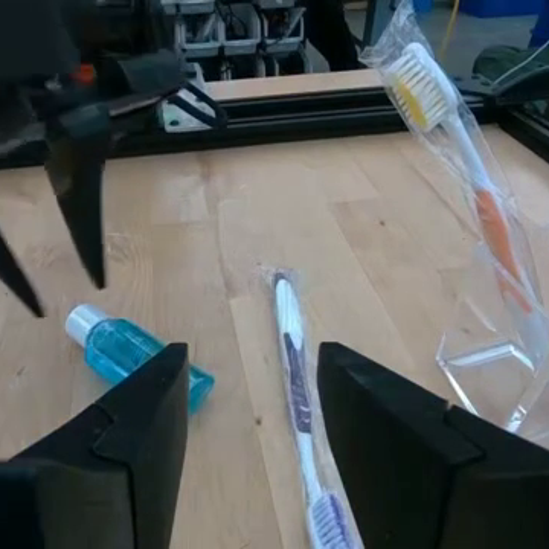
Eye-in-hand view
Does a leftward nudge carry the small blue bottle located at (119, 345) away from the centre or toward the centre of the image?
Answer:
Away from the centre
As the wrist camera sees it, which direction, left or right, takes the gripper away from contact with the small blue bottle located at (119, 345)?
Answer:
Right
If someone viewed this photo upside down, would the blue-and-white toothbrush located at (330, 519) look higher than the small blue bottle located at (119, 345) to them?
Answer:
Yes
